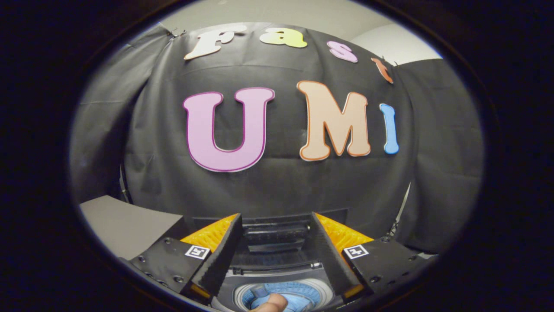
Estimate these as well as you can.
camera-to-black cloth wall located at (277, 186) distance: 43.7 cm
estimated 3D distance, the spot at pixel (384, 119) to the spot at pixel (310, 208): 56.5 cm
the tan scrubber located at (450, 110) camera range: not in view
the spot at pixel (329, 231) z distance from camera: 9.9 cm
